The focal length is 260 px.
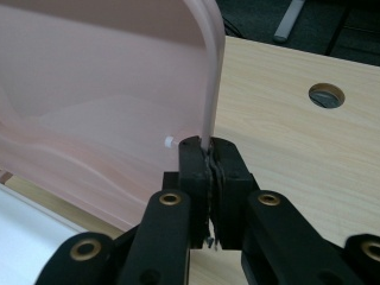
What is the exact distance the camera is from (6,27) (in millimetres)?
167

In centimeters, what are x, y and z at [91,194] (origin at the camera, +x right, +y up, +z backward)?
(-7.5, -3.9, -19.4)

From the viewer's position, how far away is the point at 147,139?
0.169 meters

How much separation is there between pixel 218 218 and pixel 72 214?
0.288m

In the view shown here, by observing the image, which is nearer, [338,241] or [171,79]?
[171,79]

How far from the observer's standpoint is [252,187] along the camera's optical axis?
7.7 centimetres

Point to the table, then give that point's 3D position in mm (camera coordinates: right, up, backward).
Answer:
[347, 154], at (199, -16, -330)

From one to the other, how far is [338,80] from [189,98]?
1.162 feet

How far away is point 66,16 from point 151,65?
60 mm

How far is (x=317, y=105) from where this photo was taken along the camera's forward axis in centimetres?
37.3

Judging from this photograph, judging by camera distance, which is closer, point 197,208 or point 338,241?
point 197,208

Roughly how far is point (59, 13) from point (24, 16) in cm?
3.6

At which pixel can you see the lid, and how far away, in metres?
(79,89), 0.173 metres

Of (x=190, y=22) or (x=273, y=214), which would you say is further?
(x=190, y=22)

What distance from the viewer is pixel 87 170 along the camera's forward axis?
0.197 m

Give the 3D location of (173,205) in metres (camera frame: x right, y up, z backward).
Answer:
(-0.004, -0.017, -0.069)

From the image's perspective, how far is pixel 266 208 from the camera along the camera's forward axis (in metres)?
0.068

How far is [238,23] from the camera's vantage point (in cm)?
148.7

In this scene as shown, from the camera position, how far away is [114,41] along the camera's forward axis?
0.448 feet
